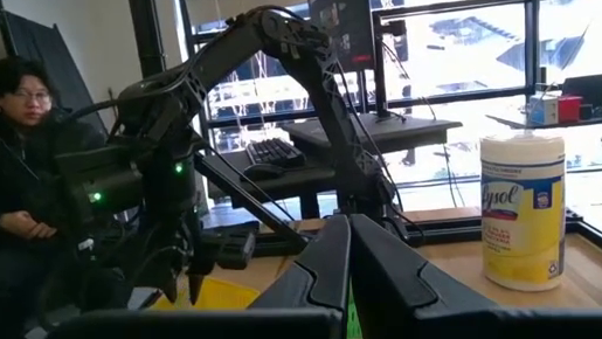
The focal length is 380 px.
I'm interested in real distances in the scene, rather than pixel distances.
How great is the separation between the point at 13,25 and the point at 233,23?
8.212ft

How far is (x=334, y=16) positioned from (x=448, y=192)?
7.710 feet

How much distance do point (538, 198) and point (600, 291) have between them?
0.505 feet

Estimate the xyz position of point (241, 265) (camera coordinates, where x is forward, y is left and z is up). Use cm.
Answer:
(44.0, 6.8, -11.0)

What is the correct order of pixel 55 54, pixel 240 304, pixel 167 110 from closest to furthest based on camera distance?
1. pixel 167 110
2. pixel 240 304
3. pixel 55 54

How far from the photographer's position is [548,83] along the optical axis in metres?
3.171

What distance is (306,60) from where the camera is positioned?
21.56 inches

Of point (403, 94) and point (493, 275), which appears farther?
point (403, 94)

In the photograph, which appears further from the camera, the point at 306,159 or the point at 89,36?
the point at 89,36

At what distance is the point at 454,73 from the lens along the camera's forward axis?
10.823ft

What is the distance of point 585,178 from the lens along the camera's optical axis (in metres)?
3.064

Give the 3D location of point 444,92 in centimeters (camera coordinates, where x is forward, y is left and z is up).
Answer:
(334.0, -129.2, 68.8)

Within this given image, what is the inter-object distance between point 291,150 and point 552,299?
852 millimetres

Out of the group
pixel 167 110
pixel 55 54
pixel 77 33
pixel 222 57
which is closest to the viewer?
pixel 167 110

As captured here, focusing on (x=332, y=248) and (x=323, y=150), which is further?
(x=323, y=150)

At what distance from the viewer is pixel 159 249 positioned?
1.308 ft

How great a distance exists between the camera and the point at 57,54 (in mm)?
2689

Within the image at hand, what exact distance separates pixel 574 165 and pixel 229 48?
3.538m

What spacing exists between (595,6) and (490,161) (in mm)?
3610

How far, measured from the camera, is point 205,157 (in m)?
0.724

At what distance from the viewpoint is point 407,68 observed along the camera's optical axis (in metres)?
3.365

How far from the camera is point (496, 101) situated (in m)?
3.262

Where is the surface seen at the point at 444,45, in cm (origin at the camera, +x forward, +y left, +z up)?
(327.4, -127.1, 110.0)
